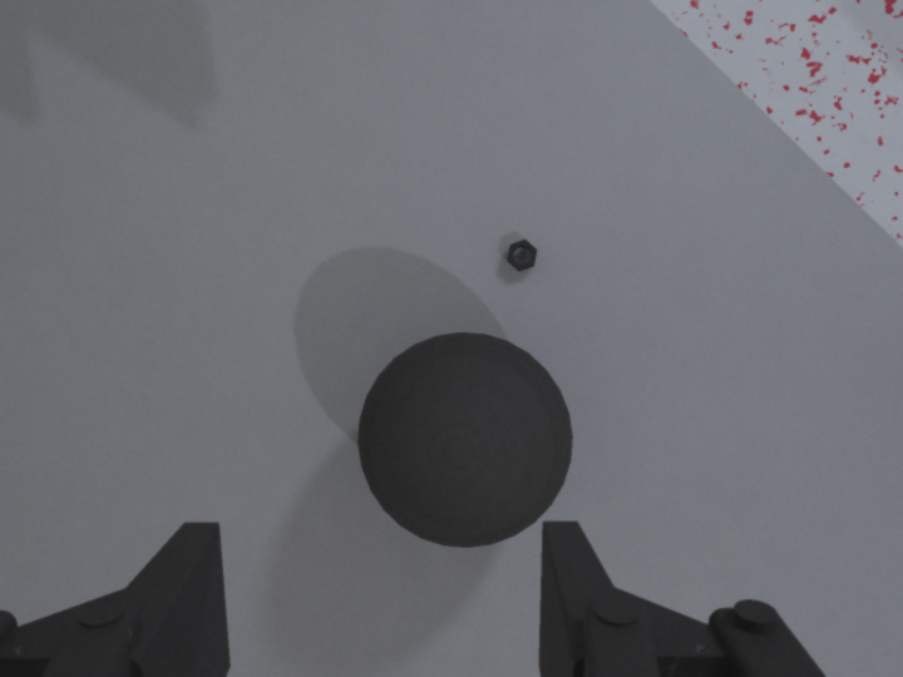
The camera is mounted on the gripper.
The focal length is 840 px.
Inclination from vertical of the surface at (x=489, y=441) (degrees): 74°
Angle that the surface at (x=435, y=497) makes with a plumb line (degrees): 66°
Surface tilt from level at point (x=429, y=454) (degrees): 11°
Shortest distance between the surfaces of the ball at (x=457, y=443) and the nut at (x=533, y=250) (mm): 31 mm
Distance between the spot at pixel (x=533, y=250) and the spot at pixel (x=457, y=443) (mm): 88 mm
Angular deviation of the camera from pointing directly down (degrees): 4°
